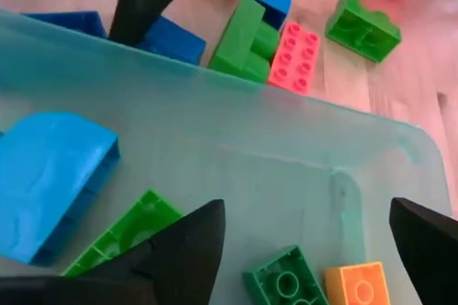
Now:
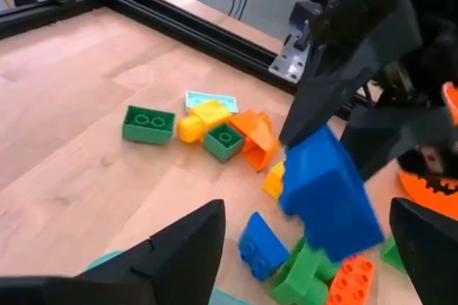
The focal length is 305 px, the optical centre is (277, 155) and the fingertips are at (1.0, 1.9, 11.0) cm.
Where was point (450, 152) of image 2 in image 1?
out of view
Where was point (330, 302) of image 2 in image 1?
[273, 77]
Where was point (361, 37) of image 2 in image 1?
out of view
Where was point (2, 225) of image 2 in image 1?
out of view
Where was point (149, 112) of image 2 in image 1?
out of view
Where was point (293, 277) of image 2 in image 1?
[225, 51]
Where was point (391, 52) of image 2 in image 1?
out of view
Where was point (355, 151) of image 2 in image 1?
out of view
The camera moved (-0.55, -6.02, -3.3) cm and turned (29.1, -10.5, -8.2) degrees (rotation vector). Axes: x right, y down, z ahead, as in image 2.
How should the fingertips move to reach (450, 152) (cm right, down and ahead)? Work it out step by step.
In image 1: out of view, so can't triangulate
Depth by eye ≈ 18.0 cm
Right of the camera = (x - centre x) * depth / focal length = (450 - 277) * 18.0 / 305 = 10.2 cm
Down from the camera = (y - centre y) * depth / focal length = (152 - 155) * 18.0 / 305 = -0.2 cm
From the fingertips = (right, down, depth) - fingertips = (10.2, -0.2, 18.0) - (1.0, 1.9, 11.0) = (9.2, -2.1, 7.0) cm
Between the fingers? no
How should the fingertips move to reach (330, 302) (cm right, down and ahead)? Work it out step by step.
In image 1: (273, 77)
Lens distortion: small
With the camera's turn undone = (273, 77) rotated by (-29.1, 10.5, 8.2) degrees = (330, 240)
Shift in y = 240 - 302 = -62 px
Pixels from centre = 240 - 155 = 85 px
Depth = (focal length * move down - pixels from centre * move ahead) / shift = (305 * (-6.02) - 85 * (-3.3)) / (-62) = (-1836.1 - (-280.5)) / (-62) = -1555.6 / (-62) = 25.1 cm
Right of the camera ≈ 4.4 cm
Down from the camera ≈ 12.3 cm
From the fingertips = (right, down, depth) - fingertips = (4.4, 12.3, 25.1) - (1.0, 1.9, 11.0) = (3.4, 10.4, 14.1) cm
Between the fingers? no
